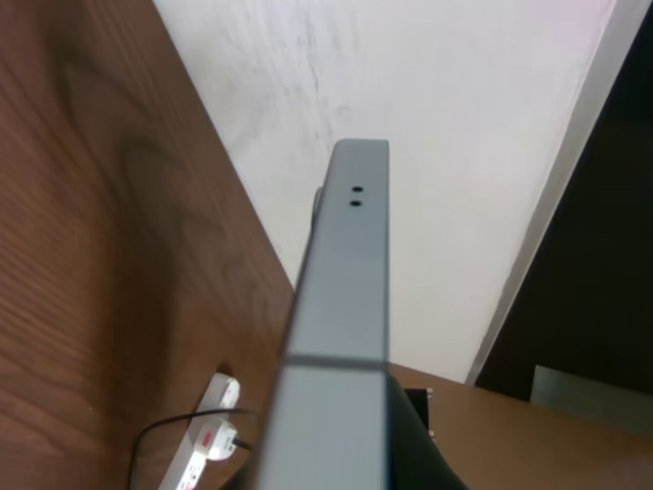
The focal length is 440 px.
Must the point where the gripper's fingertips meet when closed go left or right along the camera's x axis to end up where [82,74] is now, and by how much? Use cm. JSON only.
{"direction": "left", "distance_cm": 18.9}

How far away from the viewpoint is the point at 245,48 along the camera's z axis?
40.3 centimetres

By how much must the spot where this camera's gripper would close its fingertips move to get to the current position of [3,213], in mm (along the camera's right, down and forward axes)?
(-226, -56, 216)

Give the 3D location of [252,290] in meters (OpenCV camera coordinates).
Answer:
(-0.118, 0.073, 0.710)

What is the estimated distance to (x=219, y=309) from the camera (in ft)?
2.050

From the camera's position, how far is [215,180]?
54.4cm

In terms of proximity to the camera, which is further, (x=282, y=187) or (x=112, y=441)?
(x=282, y=187)

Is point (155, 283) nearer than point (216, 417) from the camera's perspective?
Yes

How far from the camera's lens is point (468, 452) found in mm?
902

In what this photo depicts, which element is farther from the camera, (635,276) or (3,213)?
(635,276)

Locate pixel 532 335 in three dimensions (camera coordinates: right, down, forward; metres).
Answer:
(0.436, 0.191, 0.918)

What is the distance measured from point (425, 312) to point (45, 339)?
566 millimetres

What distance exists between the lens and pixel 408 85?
1.238 feet

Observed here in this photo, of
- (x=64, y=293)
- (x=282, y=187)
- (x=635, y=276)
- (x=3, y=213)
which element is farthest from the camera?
(x=635, y=276)

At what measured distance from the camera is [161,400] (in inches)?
21.41

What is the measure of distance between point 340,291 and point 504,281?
56.7 cm

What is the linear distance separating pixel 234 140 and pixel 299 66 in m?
0.160

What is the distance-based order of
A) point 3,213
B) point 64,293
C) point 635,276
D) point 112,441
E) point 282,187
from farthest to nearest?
point 635,276
point 282,187
point 112,441
point 64,293
point 3,213

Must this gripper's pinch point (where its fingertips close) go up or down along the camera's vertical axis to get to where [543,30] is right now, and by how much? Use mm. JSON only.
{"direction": "up", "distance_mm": 183}

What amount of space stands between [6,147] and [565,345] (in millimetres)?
959

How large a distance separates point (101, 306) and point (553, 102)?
1.420 feet

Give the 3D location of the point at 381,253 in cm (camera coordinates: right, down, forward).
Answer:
(1.1, 0.2, 8.8)

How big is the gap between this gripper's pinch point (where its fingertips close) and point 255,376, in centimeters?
74.8

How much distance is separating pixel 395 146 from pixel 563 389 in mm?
771

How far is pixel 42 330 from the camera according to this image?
0.364 meters

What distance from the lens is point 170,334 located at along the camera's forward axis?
0.530 metres

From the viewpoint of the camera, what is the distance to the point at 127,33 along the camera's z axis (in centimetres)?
37.1
